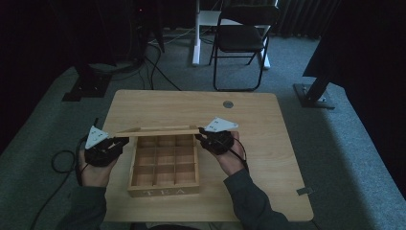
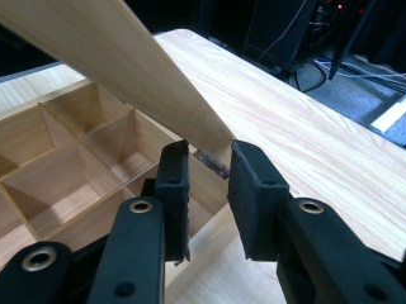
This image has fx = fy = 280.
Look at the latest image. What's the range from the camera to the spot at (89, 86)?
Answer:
30.2 cm
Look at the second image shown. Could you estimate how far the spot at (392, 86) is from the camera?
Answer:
174.4 cm
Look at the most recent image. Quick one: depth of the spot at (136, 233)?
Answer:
5.9 cm
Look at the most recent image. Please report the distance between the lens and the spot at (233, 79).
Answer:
48.2 cm
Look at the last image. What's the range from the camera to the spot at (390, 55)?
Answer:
182.1 cm
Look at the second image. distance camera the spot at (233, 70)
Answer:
50.2 cm
